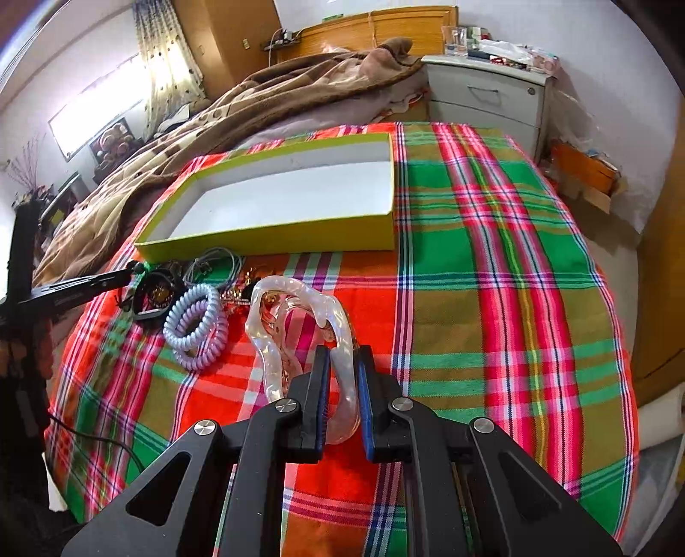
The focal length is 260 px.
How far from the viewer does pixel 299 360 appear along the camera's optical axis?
0.500ft

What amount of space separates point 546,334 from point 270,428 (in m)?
0.16

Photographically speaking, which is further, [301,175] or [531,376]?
[301,175]

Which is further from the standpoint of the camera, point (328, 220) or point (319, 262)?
point (319, 262)

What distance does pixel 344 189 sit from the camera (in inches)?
9.72

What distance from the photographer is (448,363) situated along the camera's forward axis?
0.436 feet

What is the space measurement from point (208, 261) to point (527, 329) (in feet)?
0.83

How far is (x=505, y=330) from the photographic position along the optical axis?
0.13 metres

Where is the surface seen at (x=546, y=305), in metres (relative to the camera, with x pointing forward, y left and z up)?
(0.135, -0.136, -0.012)

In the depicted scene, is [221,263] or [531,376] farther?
[221,263]

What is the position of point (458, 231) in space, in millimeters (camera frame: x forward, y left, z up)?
(187, -91, 44)

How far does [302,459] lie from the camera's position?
65 mm

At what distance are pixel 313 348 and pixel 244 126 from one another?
615 mm

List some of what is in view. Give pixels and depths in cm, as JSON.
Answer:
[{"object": "plaid cloth", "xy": [492, 279], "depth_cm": 15.6}, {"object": "grey nightstand", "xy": [492, 94], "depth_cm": 52.2}]

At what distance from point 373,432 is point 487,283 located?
131 mm

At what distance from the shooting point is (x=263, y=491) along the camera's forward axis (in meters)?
0.04

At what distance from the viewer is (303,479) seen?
0.11 metres

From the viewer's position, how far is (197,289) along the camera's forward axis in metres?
0.18
